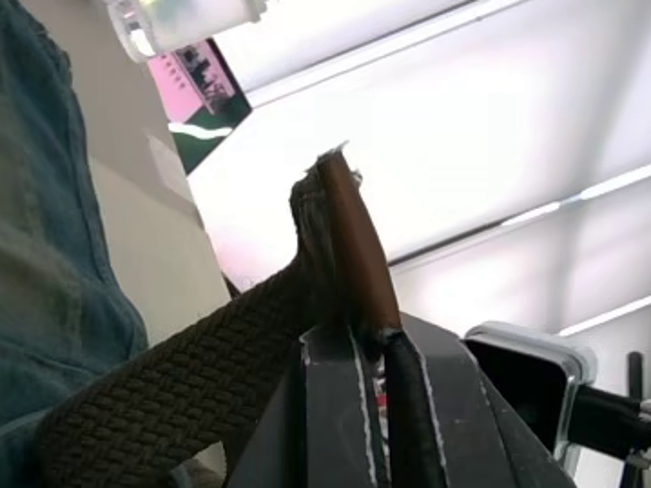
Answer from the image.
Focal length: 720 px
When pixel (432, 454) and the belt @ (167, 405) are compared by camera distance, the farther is the belt @ (167, 405).
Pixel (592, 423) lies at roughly twenty-four centimetres from the camera.
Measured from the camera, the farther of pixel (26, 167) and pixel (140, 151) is pixel (140, 151).
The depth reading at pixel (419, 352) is eight centimetres.
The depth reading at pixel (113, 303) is thirty-six centimetres.
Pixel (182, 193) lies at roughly seventy centimetres from the camera.
